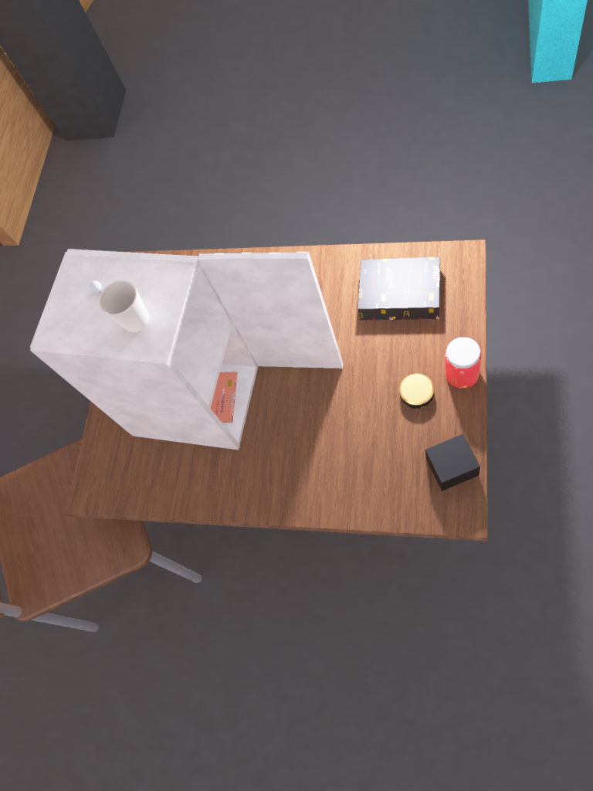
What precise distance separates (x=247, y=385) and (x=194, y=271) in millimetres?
488

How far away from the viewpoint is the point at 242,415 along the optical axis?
179.4 centimetres

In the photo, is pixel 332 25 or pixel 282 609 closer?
pixel 282 609

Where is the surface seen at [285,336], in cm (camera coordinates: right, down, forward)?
(-2.7, -14.4, 167.5)

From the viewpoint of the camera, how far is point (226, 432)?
1675mm

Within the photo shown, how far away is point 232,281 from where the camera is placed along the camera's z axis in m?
1.468

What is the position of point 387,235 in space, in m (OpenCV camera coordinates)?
(0.353, -0.623, 2.676)

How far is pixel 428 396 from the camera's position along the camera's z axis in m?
1.691

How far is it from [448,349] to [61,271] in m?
0.891

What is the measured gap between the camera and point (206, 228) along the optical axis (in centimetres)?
286.8

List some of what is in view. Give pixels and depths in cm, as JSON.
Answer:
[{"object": "cup", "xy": [120, 301], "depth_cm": 135.2}, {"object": "can", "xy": [416, 391], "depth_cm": 170.3}]

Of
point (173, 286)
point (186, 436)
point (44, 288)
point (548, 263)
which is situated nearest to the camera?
point (173, 286)

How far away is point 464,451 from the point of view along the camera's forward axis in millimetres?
1583

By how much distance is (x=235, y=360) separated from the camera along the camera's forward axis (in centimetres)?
183.2

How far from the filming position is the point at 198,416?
62.31 inches

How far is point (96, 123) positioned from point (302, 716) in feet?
8.537

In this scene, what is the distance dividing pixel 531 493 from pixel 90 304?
58.36 inches

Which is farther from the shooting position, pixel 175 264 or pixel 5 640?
pixel 5 640
